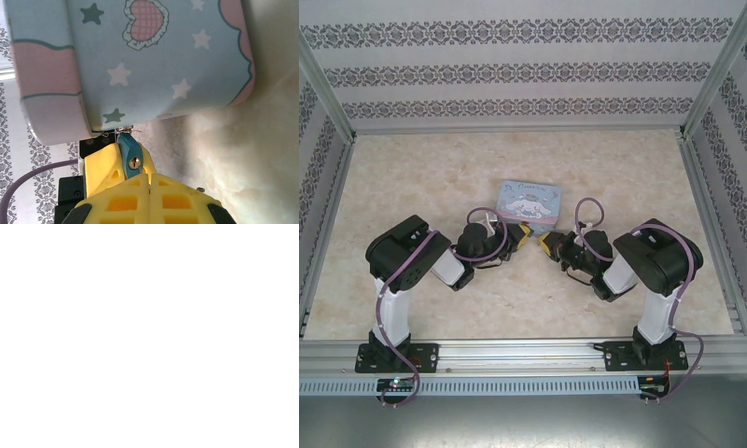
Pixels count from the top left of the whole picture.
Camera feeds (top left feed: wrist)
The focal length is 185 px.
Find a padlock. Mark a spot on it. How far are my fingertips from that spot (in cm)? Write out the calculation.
Where the fingertips would meet: at (150, 183), depth ≈ 9.3 cm
Padlock: at (131, 151), depth ≈ 11.8 cm
Ahead = object depth - fingertip depth = 11.8 - 9.3 = 2.5 cm
Right of the fingertips ≈ -1.3 cm
Down from the fingertips ≈ -1.1 cm
Straight-line distance = √(ahead² + right² + down²) = √(2.5² + (-1.3)² + (-1.1)²) = 3.0 cm
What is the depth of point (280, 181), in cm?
7.0
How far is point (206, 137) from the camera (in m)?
0.12
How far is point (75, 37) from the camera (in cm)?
5.7
